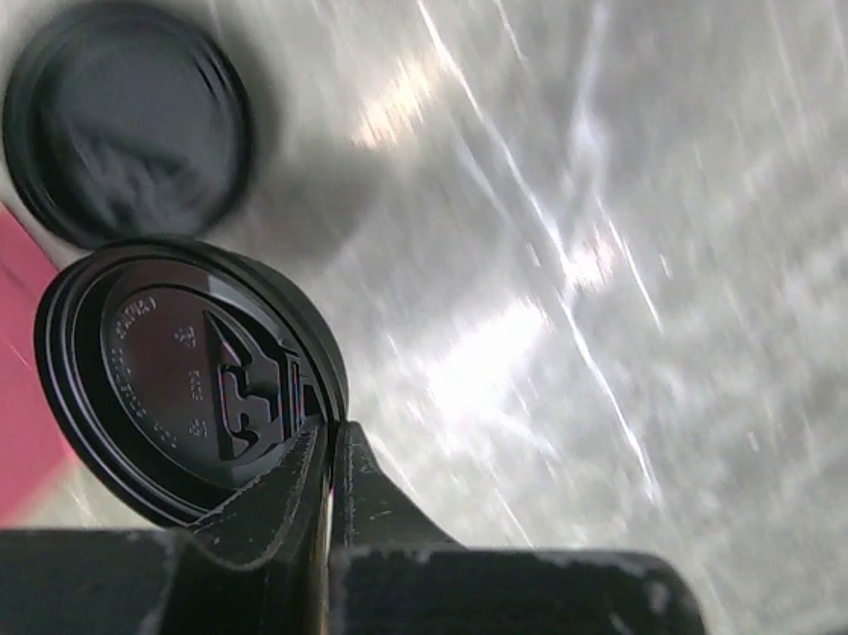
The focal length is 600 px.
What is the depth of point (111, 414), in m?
0.168
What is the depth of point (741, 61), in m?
0.195
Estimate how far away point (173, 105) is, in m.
0.204
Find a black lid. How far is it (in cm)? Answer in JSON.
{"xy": [128, 121], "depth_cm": 20.7}
